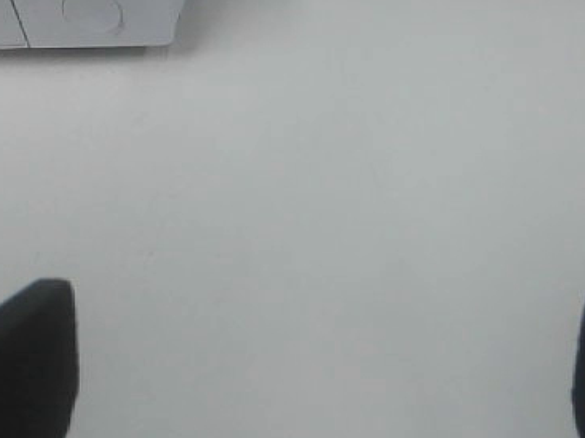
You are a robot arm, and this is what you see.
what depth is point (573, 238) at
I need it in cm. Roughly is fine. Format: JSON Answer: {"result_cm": 42}
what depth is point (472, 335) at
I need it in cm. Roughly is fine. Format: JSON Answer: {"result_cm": 39}
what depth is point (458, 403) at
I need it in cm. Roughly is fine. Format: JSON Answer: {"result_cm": 37}
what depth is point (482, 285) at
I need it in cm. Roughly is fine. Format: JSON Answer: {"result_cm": 41}
